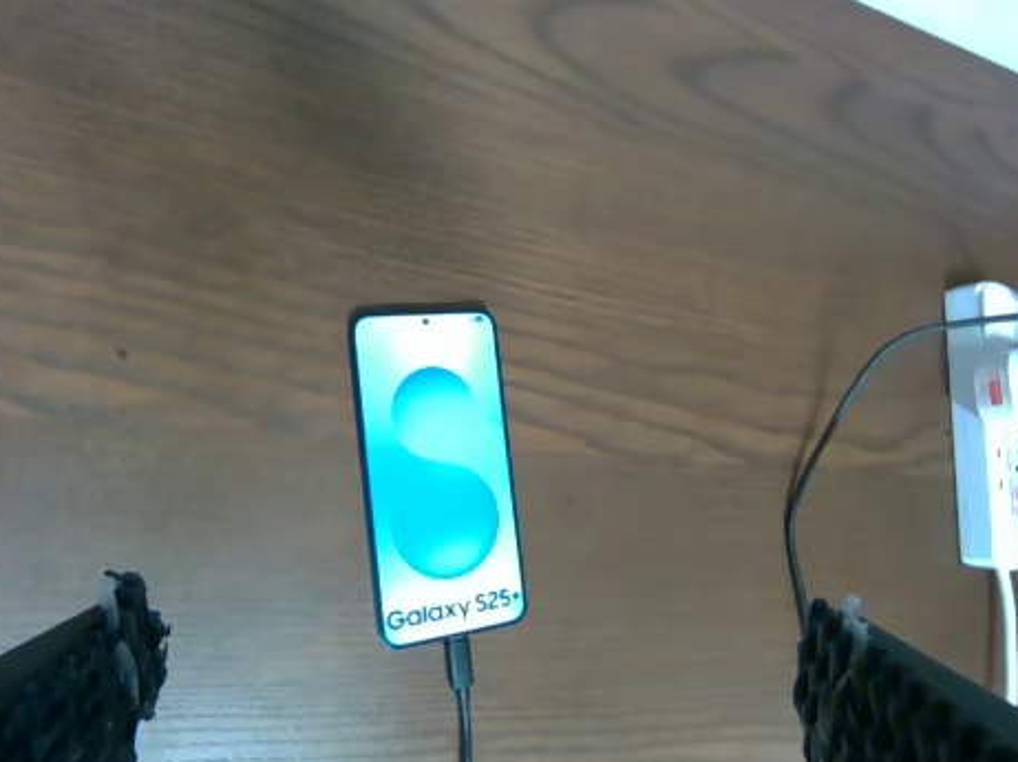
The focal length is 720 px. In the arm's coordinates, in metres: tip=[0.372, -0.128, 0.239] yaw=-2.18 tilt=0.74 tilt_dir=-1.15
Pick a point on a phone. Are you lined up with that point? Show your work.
Phone: pixel (427, 381)
Spot straight below the gripper: (242, 552)
Offset right in the image ~ 0.079 m
Offset up in the image ~ 0.081 m
Image right, in the arm's axes = (cos(yaw), sin(yaw)) = (cos(-2.18), sin(-2.18)) = (-0.572, -0.820)
Image up, in the arm's axes = (-sin(yaw), cos(yaw)) = (0.820, -0.572)
Move = offset right * image right + offset up * image up = 0.079 * (-0.572, -0.820) + 0.081 * (0.820, -0.572) = (0.021, -0.111) m
Target = tip + move = (0.372, -0.128) + (0.021, -0.111) = (0.393, -0.239) m
Length of the move = sqrt(0.021**2 + (-0.111)**2) = 0.113 m
Lined up (within 0.02 m)? 0.113 >= 0.02, so no
